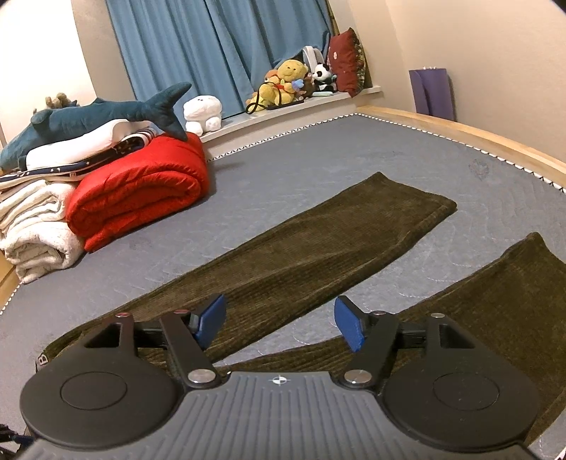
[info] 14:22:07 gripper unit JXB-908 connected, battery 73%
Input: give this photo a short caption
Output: dark pants laid out on a bed
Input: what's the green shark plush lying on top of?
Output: the shark plush is actually blue, and it's lying on a pile of folded bedding.
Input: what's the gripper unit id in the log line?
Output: JXB-908
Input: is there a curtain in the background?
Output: yes, there is
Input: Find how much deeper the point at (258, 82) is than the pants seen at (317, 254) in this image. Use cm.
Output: ~127.4 cm
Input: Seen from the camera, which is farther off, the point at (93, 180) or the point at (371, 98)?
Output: The point at (371, 98)
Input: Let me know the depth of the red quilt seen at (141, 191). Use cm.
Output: ~82.0 cm
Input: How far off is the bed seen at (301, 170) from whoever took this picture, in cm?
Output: ~85.6 cm
